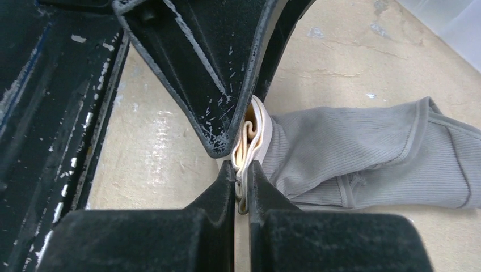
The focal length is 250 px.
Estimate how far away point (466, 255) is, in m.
0.175
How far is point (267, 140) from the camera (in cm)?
13.7
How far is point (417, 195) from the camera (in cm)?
17.7
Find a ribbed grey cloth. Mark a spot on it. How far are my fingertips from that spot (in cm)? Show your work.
Where the fingertips would meet: pixel (242, 165), depth: about 15.0 cm
Ribbed grey cloth: pixel (354, 158), depth: about 16.7 cm
Ahead = object depth - fingertip depth = 16.7 - 15.0 = 1.7 cm
Right of the fingertips: about 7.6 cm
Down from the fingertips: about -0.3 cm
Total distance = sqrt(ahead^2 + right^2 + down^2) = sqrt(1.7^2 + 7.6^2 + (-0.3)^2) = 7.8 cm
